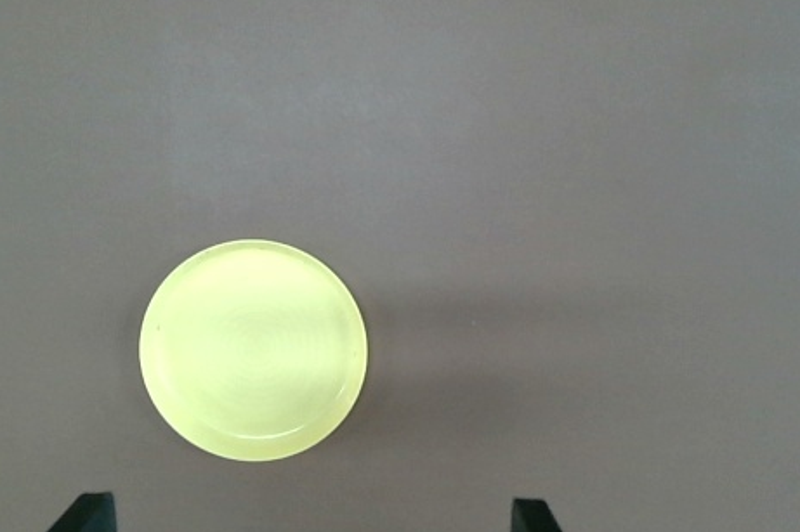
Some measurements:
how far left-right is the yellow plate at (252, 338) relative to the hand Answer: left 78 millimeters
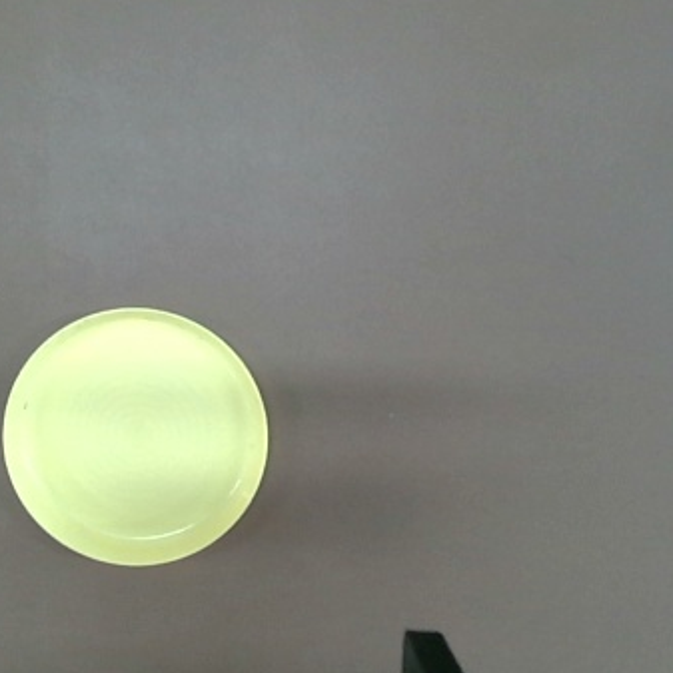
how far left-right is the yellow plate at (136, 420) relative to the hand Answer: left 54 millimeters
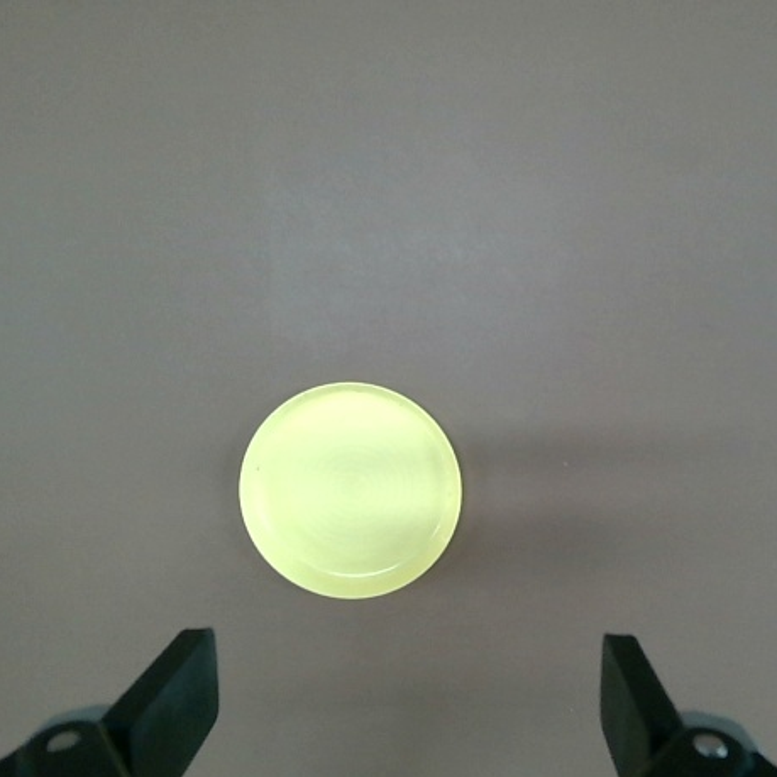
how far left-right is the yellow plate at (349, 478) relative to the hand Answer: left 78 millimeters
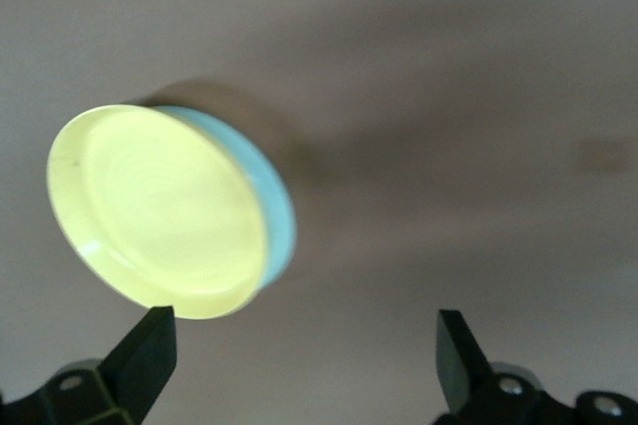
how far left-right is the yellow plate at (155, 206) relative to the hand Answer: left 131 millimeters
